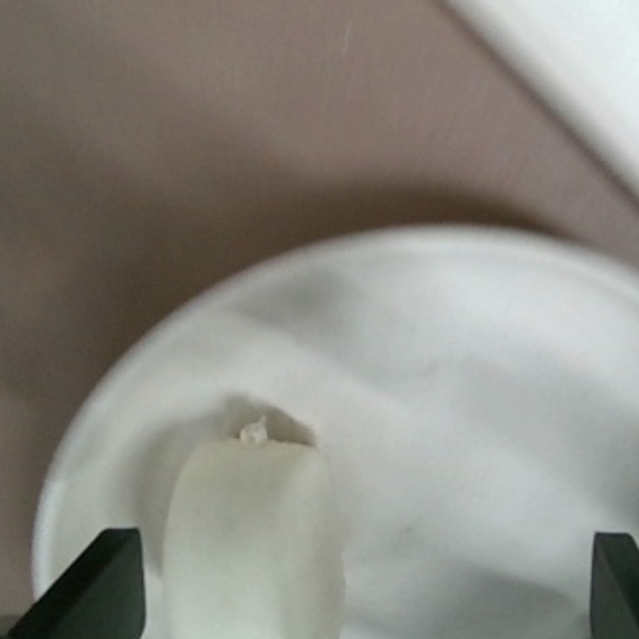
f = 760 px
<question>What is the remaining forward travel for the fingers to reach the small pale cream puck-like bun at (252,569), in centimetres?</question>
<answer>approximately 1.0 cm</answer>
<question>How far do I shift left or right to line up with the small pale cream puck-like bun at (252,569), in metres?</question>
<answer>left: 0.027 m</answer>
